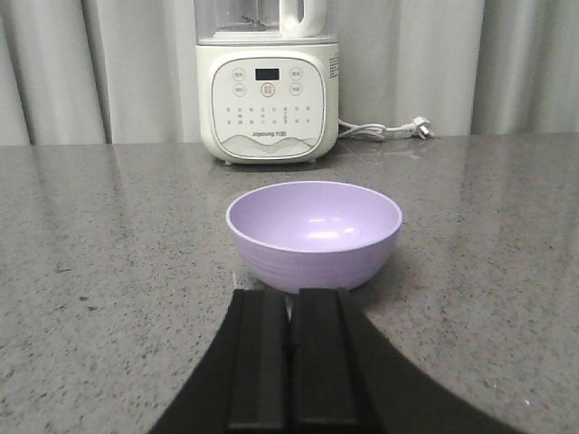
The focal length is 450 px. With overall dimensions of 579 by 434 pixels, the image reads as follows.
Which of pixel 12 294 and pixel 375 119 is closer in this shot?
pixel 12 294

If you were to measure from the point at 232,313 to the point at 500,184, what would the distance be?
0.537 m

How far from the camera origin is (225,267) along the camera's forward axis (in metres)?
0.380

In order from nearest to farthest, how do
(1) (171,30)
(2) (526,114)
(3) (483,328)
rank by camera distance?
(3) (483,328)
(1) (171,30)
(2) (526,114)

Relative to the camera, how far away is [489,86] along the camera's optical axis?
2.607 ft

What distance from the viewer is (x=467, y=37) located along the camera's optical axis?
2.440 ft

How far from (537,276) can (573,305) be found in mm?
40

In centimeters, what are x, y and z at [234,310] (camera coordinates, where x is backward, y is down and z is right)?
(-10.0, 2.4, -1.2)

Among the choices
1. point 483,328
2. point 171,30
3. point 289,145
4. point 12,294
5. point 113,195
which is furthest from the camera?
point 171,30

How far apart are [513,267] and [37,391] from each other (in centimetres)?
35.4

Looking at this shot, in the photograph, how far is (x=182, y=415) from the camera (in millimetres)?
68

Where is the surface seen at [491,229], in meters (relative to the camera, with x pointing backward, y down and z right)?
(-0.442, 0.027, 0.199)

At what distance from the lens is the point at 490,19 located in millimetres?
757

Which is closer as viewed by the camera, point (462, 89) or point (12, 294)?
point (12, 294)

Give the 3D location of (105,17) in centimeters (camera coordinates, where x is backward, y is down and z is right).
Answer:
(-71.4, -29.2, -29.1)

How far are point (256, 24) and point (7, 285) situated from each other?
0.457 m

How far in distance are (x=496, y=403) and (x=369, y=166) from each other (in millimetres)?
425

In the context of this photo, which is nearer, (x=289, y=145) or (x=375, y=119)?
(x=289, y=145)

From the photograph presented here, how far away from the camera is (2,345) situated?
0.964ft

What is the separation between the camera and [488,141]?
0.754m

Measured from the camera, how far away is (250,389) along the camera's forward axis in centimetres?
7.5

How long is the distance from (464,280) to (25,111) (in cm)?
76.9

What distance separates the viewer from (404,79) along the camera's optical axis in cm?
78.1
